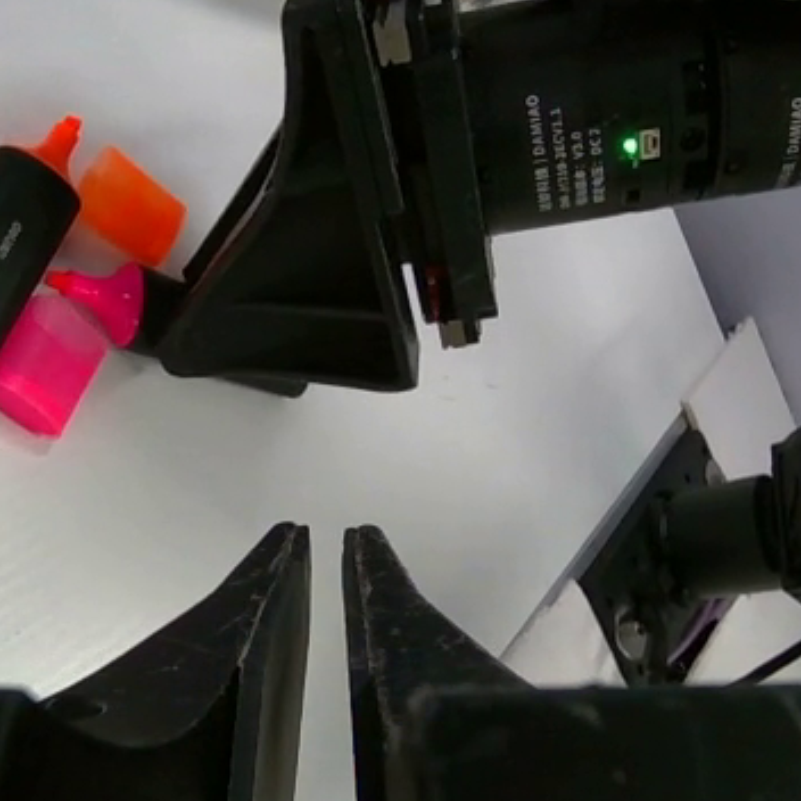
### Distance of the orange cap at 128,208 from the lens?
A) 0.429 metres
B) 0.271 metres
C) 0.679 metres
B)

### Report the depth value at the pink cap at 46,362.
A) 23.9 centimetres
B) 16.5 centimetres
A)

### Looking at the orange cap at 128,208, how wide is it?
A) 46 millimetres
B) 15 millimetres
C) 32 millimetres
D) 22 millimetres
C)

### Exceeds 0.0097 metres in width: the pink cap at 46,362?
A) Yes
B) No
A)

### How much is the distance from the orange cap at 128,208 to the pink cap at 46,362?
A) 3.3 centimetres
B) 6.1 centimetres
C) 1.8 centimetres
B)

